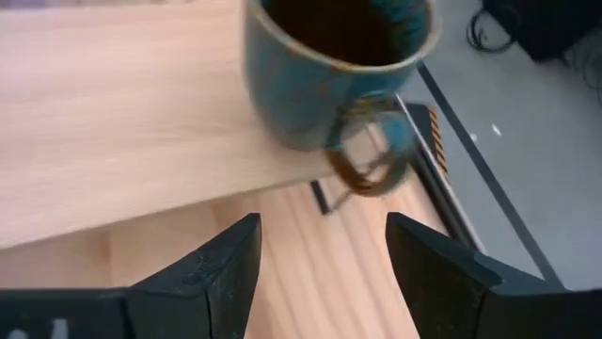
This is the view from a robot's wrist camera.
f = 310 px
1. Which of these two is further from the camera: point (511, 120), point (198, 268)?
Point (511, 120)
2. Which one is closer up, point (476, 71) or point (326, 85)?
Point (326, 85)
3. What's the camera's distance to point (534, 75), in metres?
About 1.9 metres
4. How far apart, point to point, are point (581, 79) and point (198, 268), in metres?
About 2.7 metres
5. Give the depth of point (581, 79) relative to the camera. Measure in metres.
About 1.9 metres
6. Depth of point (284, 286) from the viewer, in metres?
About 0.3 metres
